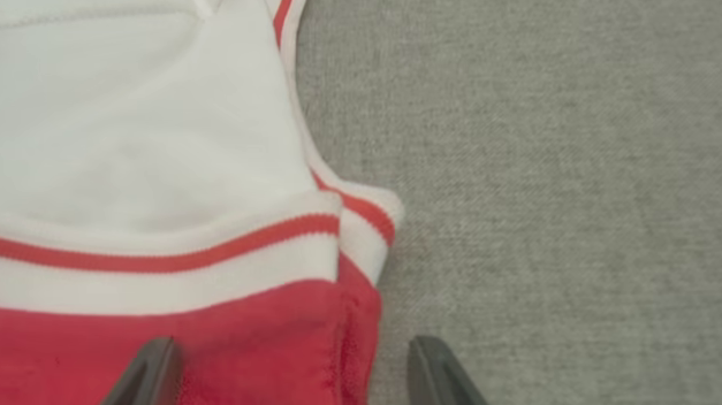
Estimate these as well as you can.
State how much farther from the camera point (670,183) is than point (720,351).
2.7 centimetres
State how much farther from the camera point (548,31) is than point (217,172).
6.1 centimetres
Quick one: depth of point (681,166)?
13.3 centimetres
how far apart point (681,166) and point (275,174)
8.7 centimetres
If I'm looking through this camera, how far away is point (275,174)?
10.8 centimetres
please estimate depth for point (470,242)
11.8 centimetres
Judging from the image, how far is point (720,351) from point (470,242)?
4.6 centimetres
